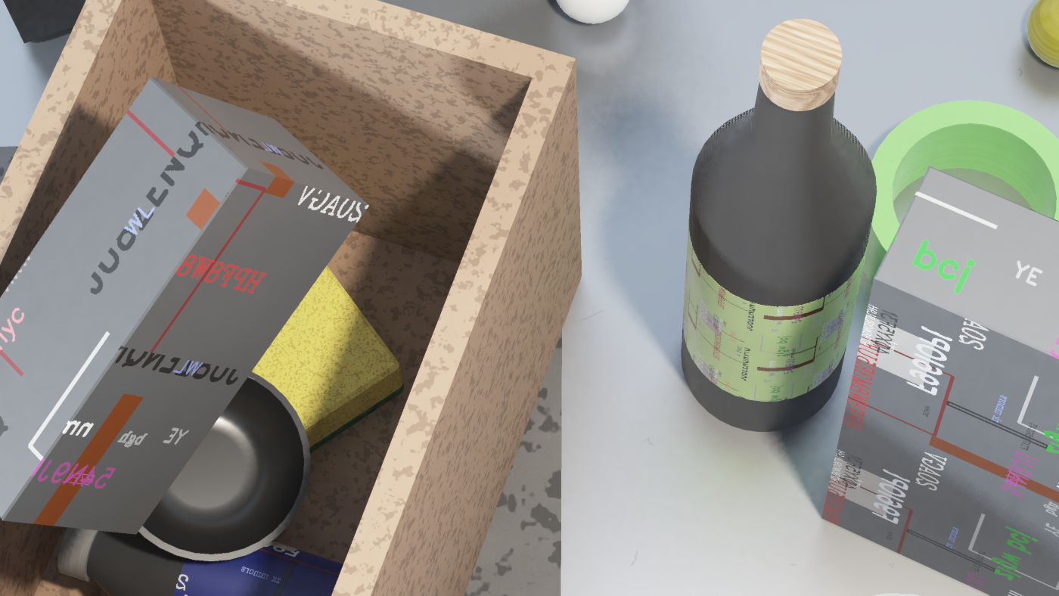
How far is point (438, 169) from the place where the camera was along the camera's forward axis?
3.999ft

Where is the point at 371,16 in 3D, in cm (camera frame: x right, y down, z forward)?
(-6.4, -11.5, 111.8)

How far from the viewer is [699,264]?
3.771 feet

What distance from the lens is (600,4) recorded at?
4.379 feet

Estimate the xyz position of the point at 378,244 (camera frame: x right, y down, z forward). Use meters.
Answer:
(-0.073, -0.026, 1.316)

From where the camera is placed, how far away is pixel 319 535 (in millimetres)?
1259

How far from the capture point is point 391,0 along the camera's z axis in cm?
137.3

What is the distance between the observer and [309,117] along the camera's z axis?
3.987 ft

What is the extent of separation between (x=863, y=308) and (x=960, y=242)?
29.3 centimetres

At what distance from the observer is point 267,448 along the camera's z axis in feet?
4.010

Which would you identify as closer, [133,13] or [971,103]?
[133,13]

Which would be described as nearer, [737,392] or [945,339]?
[945,339]

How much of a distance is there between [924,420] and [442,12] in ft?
1.275

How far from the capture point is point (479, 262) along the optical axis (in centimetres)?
107.3

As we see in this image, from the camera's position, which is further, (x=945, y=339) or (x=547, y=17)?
(x=547, y=17)

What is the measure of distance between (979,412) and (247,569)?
1.096ft

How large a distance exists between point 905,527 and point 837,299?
0.125m
